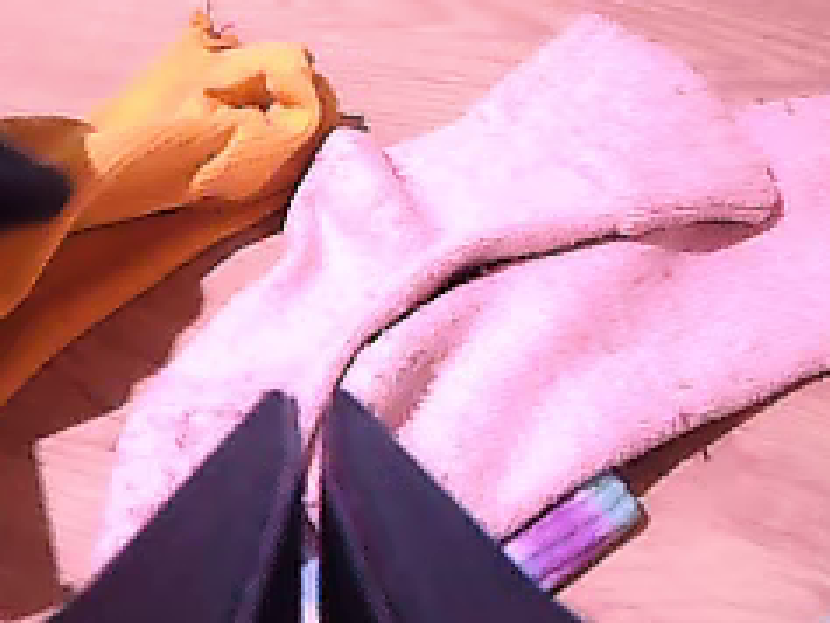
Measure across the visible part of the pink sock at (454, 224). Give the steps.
Real span ≈ 17.7 cm
Endpoints: (136, 389), (708, 93)
Span in the image = sqrt((708 - 136)^2 + (389 - 93)^2) = 644 px
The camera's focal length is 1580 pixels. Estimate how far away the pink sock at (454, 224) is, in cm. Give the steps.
Depth = focal length * real span / span in the image = 1580 * 17.7 / 644 = 43.4 cm
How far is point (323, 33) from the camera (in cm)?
53.3
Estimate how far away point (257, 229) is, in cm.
47.4
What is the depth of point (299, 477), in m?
0.113
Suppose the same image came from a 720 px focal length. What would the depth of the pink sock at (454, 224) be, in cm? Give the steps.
Depth = focal length * real span / span in the image = 720 * 17.7 / 644 = 19.8 cm
